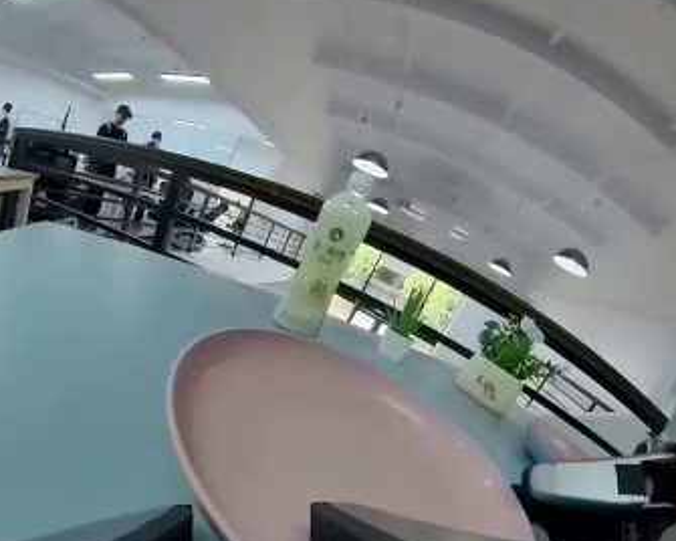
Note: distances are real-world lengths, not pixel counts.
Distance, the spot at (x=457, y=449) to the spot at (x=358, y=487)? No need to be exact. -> ~107 mm
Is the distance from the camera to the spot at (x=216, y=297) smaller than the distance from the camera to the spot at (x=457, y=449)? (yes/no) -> no
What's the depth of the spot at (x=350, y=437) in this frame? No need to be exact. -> ~196 mm
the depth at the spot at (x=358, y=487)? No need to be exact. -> ~153 mm
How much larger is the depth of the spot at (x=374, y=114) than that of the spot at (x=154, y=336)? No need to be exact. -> ~4853 mm
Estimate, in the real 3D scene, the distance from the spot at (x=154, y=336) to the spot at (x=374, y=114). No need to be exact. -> ~5552 mm
